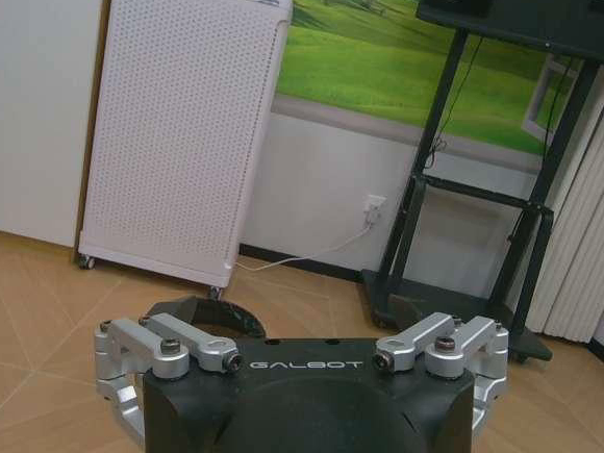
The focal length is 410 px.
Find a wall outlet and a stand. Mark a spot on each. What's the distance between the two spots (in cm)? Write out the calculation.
Wall outlet: at (373, 203), depth ≈ 187.1 cm
Stand: at (382, 283), depth ≈ 179.2 cm
Gap across the image ≈ 35.3 cm
Depth gap = 187.1 - 179.2 = 7.9 cm
Straight-line distance = sqrt(gap across the image^2 + depth gap^2) = sqrt(35.3^2 + 7.9^2) = 36.2 cm
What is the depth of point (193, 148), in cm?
136.5
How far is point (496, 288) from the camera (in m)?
1.837
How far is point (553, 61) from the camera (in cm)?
168.3
